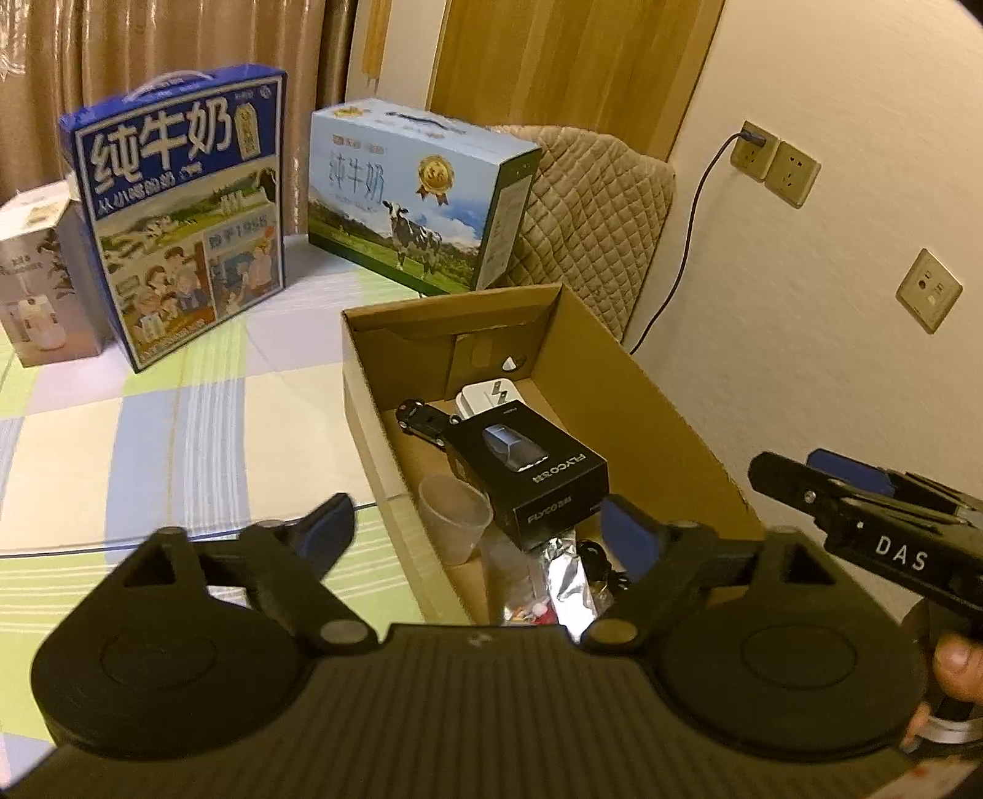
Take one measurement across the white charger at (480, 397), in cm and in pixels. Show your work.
Physical size: about 6.1 cm
Opposite edges: (456, 404), (516, 389)
Size in the image = sqrt((516 - 456)^2 + (404 - 389)^2) = 62 px
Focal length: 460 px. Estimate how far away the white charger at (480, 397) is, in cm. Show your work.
Depth = focal length * physical size / size in the image = 460 * 6.1 / 62 = 45.3 cm
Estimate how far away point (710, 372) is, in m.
0.806
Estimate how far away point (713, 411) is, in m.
0.812
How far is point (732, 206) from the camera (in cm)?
68.1
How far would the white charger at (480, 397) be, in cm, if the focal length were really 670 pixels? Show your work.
Depth = focal length * physical size / size in the image = 670 * 6.1 / 62 = 65.9 cm
